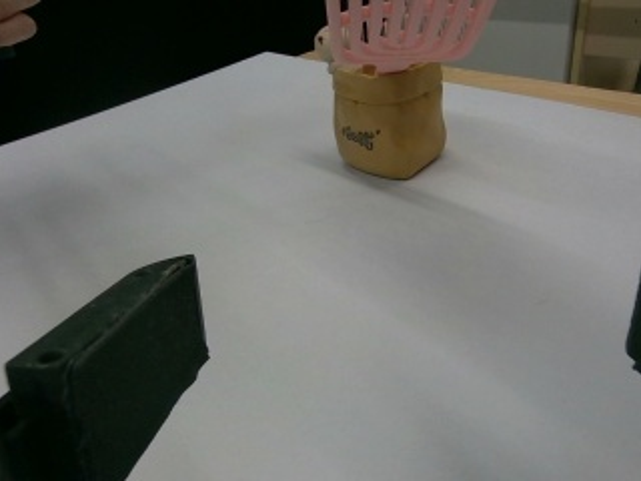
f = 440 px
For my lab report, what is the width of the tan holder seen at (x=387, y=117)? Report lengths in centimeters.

7.7 centimeters

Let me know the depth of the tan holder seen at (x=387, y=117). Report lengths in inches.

11.3 inches

